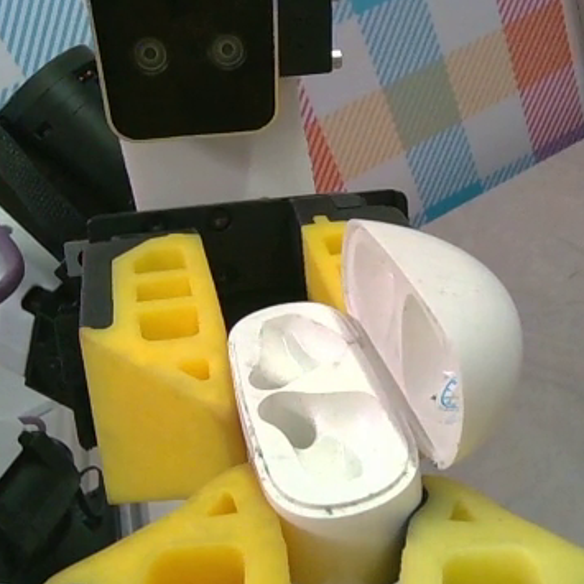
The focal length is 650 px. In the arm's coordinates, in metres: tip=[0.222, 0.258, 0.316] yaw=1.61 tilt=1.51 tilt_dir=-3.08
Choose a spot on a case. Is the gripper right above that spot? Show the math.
Case: pixel (324, 454)
Spot straight below the gripper: (343, 518)
Gap right in the image ≈ 0.004 m
Gap up in the image ≈ -0.005 m (measured parallel to the ground, though from here the point appears above the landing spot)
Image right, in the arm's axes = (cos(yaw), sin(yaw)) = (cos(1.61), sin(1.61)) = (-0.039, 0.999)
Image up, in the arm's axes = (-sin(yaw), cos(yaw)) = (-0.999, -0.039)
Move = gap right · image right + gap up · image up = 0.004 · (-0.039, 0.999) + (-0.005) · (-0.999, -0.039) = (0.005, 0.004) m
Target = tip + move = (0.222, 0.258) + (0.005, 0.004) = (0.227, 0.262) m
Length of the move = √(0.005² + 0.004²) = 0.006 m
Lined up (within 0.02 m)? 0.006 < 0.02, so yes
